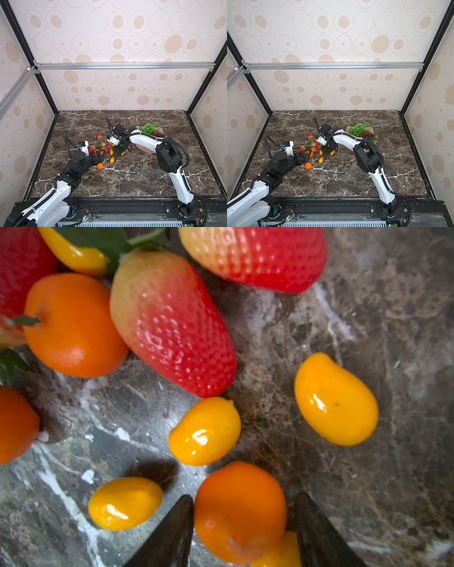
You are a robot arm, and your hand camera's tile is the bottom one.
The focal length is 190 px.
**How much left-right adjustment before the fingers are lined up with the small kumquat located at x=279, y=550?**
Probably 1.7cm right.

